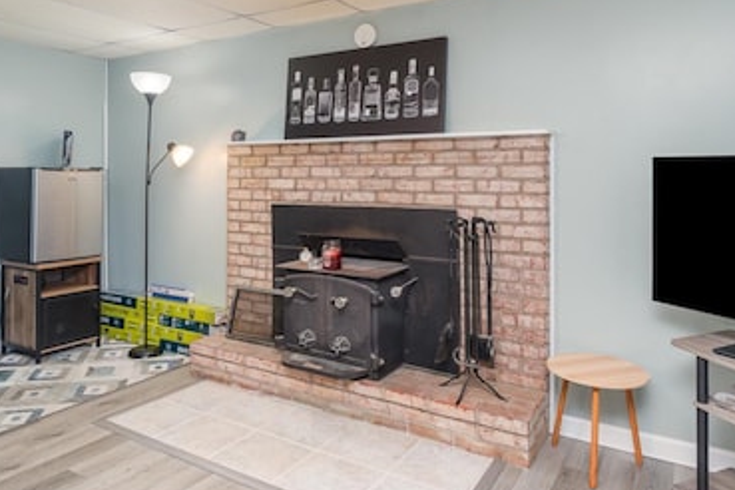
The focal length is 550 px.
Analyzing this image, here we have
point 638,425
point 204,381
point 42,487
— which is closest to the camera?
point 42,487

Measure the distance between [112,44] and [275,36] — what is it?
1.45 m

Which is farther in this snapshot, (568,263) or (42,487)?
(568,263)

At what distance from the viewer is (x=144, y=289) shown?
4.53 m

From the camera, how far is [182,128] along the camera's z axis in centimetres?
432

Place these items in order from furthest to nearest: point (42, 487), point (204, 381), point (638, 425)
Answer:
point (204, 381), point (638, 425), point (42, 487)

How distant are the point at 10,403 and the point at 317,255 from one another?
2.04 meters

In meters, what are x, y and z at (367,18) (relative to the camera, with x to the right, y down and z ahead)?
(0.00, -1.48, 3.41)

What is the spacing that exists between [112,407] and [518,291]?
8.03ft

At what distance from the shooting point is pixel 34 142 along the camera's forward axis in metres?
4.29

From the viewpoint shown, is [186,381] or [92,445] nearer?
[92,445]

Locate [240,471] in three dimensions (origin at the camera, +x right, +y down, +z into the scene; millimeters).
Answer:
(-600, 1027, 2652)

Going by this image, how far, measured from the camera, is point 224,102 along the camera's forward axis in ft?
13.4

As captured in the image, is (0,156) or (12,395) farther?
(0,156)

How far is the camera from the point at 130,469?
2658mm

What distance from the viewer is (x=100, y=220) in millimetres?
4354

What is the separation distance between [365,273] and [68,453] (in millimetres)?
1743

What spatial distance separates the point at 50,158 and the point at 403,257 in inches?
125

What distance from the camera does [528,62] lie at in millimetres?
2974

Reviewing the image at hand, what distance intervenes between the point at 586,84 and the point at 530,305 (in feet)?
3.96

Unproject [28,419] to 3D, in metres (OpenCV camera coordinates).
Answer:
(-1.91, 0.96, 3.12)

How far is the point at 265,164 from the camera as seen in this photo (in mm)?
3847

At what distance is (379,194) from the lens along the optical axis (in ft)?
11.3
